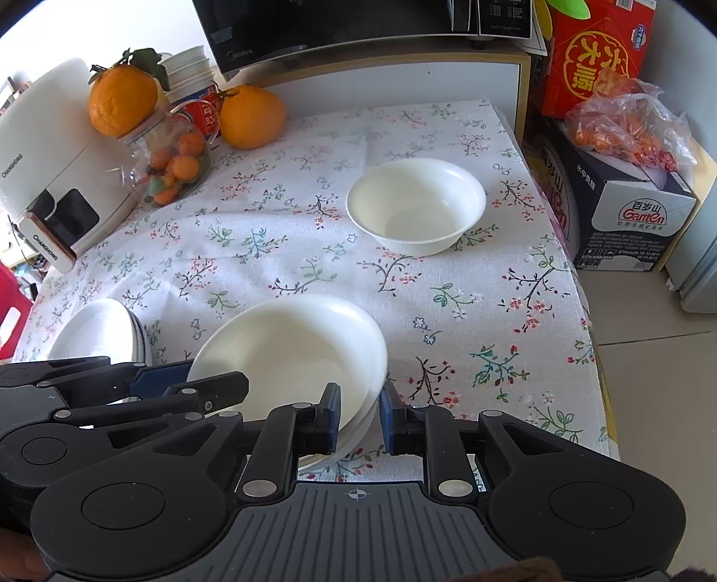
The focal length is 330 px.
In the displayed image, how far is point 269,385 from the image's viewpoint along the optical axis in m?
0.176

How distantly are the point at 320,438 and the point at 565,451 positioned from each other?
0.066 meters

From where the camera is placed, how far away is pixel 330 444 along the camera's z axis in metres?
0.092

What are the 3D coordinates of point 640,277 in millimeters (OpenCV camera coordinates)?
(621, -73, 541)

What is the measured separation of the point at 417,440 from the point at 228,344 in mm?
122

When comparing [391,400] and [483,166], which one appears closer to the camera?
[391,400]

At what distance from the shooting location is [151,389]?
0.148 metres

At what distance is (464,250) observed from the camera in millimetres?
269

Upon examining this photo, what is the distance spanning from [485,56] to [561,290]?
1.257 ft

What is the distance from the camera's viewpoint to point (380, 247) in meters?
0.289

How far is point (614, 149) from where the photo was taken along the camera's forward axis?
0.400 metres

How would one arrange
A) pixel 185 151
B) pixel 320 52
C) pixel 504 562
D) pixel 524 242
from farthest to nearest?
1. pixel 320 52
2. pixel 185 151
3. pixel 524 242
4. pixel 504 562

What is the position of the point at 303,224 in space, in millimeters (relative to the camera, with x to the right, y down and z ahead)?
(-53, -84, 313)

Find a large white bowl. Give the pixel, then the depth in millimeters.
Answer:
(291, 353), 181 millimeters

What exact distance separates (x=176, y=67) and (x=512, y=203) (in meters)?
0.482

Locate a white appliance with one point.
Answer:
[49, 178]

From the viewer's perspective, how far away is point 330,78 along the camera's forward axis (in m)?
0.420

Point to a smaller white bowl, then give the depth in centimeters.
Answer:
(416,206), 30.5 centimeters

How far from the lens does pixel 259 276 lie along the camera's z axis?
29.6cm

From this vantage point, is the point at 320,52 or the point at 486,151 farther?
the point at 320,52
